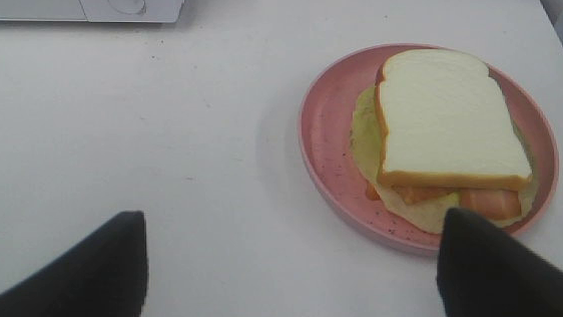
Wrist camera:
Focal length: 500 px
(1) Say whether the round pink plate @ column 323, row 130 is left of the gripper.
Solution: No
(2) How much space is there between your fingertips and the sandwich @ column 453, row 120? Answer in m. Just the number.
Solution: 0.293
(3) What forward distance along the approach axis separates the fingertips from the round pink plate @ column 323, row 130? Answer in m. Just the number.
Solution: 0.296
